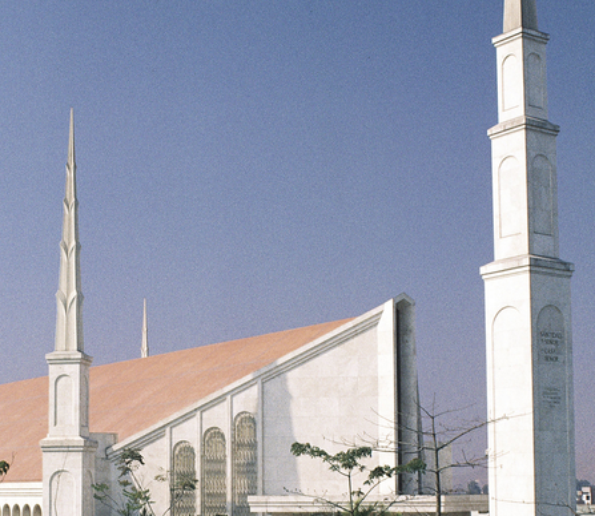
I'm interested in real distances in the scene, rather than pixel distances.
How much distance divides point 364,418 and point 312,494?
349 centimetres

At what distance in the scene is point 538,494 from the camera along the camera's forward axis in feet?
108

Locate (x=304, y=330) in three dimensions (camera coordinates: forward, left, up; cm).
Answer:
(4772, -27, -308)

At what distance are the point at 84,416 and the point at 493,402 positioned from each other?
16071 millimetres

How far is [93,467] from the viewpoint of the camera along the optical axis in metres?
42.3

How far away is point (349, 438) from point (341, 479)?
1616 millimetres

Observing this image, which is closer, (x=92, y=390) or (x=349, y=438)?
(x=349, y=438)

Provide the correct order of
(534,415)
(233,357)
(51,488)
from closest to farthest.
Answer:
(534,415), (51,488), (233,357)

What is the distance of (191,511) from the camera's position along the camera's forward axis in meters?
43.9

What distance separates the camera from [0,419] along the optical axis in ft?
202

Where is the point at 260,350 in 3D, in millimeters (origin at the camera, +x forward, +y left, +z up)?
(48784, 1641, -4025)

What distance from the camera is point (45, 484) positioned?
41941mm

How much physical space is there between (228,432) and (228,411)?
819 millimetres

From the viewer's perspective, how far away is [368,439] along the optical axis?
43111mm

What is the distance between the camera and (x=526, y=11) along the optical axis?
35240 millimetres

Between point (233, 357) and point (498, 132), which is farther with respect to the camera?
point (233, 357)

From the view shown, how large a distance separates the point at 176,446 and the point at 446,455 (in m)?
10.4

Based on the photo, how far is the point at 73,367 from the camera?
138 ft

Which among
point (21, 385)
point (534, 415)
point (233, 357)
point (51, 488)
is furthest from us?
point (21, 385)

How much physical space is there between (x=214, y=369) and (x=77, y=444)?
31.8 feet

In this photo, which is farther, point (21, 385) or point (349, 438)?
point (21, 385)

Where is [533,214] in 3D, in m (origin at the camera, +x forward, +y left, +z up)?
(34.07, -7.10, 1.32)

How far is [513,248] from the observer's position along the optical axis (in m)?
34.4
